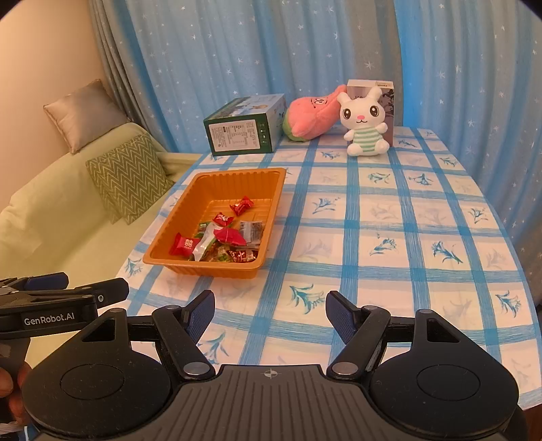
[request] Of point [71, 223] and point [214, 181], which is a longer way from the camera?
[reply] point [71, 223]
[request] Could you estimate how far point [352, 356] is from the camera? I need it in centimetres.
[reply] 6.2
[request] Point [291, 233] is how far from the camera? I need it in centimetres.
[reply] 47.9
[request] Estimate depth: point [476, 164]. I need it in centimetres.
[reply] 69.2
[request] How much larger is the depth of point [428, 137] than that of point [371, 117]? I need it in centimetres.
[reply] 13.0
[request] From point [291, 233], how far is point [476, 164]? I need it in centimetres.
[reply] 81.1
